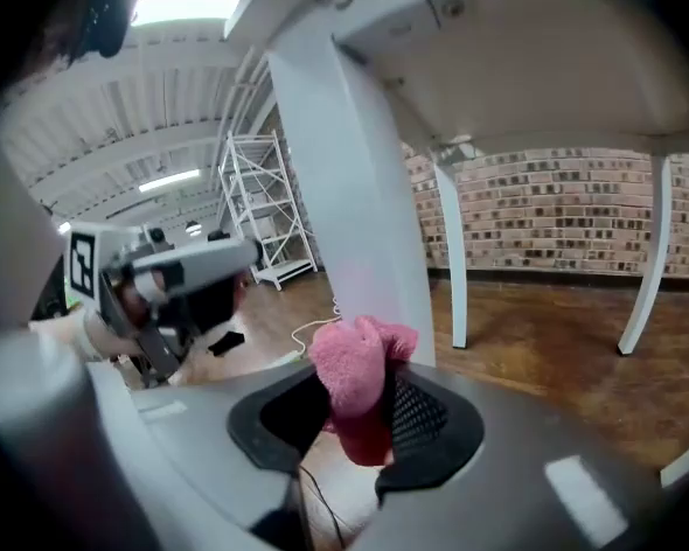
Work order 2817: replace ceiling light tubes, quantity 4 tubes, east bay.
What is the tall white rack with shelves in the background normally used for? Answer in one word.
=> Storage
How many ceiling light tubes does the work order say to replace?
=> 4 tubes
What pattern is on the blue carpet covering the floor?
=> The floor is brown, not blue carpet.
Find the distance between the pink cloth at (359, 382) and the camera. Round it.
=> I'd estimate 3 inches.
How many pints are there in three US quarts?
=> There are six pints in three US quarts.
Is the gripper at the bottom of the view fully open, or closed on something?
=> Closed on something
